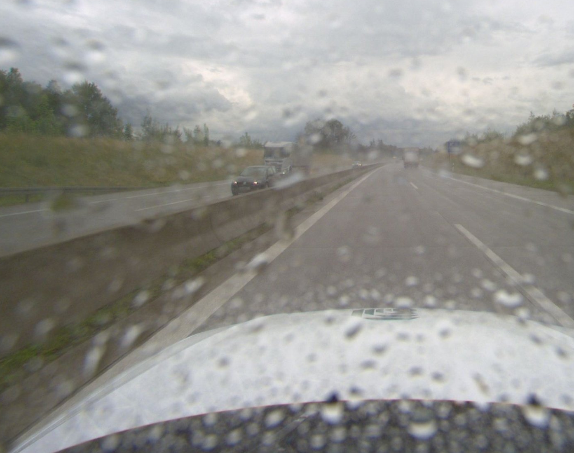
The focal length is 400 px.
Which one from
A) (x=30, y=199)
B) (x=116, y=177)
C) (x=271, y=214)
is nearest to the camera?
(x=271, y=214)

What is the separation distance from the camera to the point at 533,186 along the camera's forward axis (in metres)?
19.4

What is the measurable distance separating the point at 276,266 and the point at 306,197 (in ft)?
31.1

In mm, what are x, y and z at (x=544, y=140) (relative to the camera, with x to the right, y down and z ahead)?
(26912, -8508, 36437)

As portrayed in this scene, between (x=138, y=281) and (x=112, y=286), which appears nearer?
(x=112, y=286)

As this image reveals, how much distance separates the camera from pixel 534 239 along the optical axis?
6871mm

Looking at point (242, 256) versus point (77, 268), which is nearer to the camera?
point (77, 268)

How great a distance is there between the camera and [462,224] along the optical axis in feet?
28.9

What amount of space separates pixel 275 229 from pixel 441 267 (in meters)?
4.81

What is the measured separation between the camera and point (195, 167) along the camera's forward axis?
45810 mm

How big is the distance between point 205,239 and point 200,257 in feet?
2.31

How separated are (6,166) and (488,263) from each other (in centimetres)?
2790

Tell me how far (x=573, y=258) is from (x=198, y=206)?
6.23 meters

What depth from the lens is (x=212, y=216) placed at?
25.4 feet

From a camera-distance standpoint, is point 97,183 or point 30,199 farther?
point 97,183

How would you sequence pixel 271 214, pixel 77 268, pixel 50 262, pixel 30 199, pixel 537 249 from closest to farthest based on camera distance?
1. pixel 50 262
2. pixel 77 268
3. pixel 537 249
4. pixel 271 214
5. pixel 30 199

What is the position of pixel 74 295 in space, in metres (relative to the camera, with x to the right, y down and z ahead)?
(-1.94, 0.59, 4.59)

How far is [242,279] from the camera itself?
577cm

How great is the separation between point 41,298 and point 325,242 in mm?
4520

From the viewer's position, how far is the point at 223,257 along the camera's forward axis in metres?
6.98

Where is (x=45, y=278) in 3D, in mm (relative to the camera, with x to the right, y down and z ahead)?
(-2095, 407, 4372)

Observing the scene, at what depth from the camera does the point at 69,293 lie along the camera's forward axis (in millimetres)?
4553

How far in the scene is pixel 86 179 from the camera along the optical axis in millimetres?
30228
